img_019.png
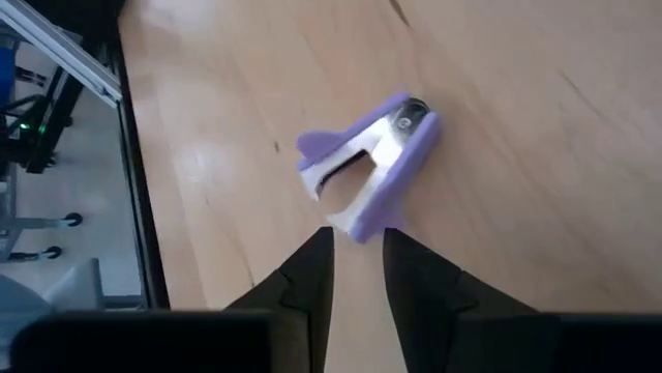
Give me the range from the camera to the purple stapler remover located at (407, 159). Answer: 0.119 meters
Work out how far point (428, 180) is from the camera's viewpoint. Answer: 0.125 meters
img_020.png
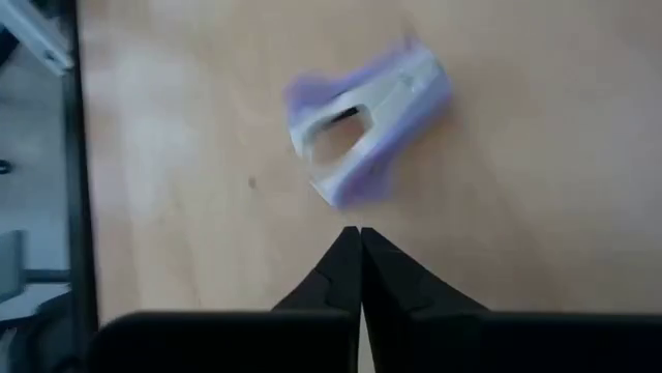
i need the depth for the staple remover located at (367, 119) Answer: 0.121 meters
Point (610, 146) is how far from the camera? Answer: 0.089 meters
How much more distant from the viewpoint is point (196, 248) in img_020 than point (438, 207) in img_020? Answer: 0.059 meters
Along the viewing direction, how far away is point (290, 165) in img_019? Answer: 0.173 meters
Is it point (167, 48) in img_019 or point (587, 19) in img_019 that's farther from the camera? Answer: point (167, 48) in img_019
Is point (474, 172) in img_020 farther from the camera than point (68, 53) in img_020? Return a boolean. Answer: false
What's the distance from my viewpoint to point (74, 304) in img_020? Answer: 0.217 meters
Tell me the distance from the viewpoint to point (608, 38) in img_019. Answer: 0.096 meters
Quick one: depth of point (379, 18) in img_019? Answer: 0.148 meters
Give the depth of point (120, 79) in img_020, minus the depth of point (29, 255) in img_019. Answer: -2.640 meters
